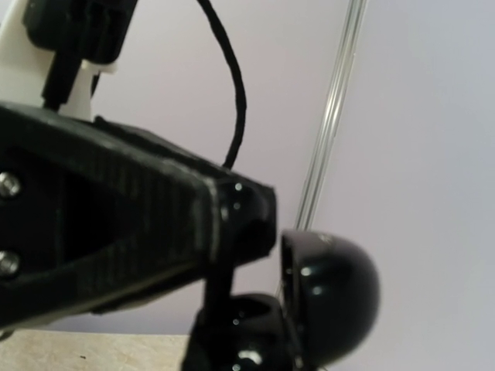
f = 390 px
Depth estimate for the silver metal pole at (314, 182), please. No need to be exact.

96 cm

